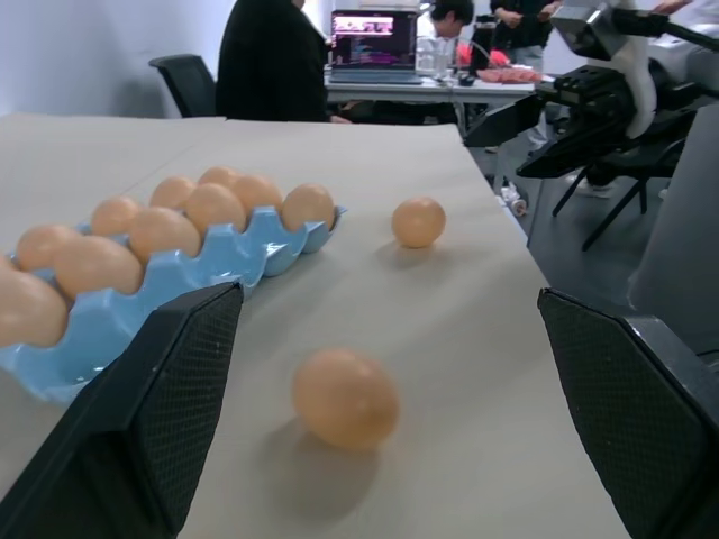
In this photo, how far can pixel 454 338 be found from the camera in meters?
0.25

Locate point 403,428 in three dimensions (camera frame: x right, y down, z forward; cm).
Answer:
(2.1, 7.0, 19.5)

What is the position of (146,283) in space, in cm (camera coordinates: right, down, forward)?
(-11.5, 0.7, 24.1)

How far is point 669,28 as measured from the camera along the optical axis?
0.871 feet

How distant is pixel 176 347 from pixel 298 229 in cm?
25.7

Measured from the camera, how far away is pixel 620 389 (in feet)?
0.24

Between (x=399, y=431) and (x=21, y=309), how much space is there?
0.18 meters

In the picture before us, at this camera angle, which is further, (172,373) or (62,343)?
(62,343)

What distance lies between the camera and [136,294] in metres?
0.24

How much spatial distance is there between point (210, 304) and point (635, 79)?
1.070ft

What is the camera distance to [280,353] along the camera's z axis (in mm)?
243

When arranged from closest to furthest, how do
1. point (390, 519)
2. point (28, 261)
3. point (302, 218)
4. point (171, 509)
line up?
1. point (171, 509)
2. point (390, 519)
3. point (28, 261)
4. point (302, 218)

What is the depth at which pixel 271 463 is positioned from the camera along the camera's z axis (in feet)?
0.59

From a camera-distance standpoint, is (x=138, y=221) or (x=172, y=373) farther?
(x=138, y=221)

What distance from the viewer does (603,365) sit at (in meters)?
0.08

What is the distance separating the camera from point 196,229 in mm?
281

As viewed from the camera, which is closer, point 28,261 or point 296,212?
point 28,261

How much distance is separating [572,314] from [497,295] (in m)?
0.21

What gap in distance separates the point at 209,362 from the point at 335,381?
10.3 centimetres

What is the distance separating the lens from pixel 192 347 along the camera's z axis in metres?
0.07

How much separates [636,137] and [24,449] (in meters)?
0.40

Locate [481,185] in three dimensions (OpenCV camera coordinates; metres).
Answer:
(0.140, -0.095, 0.493)

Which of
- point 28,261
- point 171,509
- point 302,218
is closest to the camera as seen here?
point 171,509
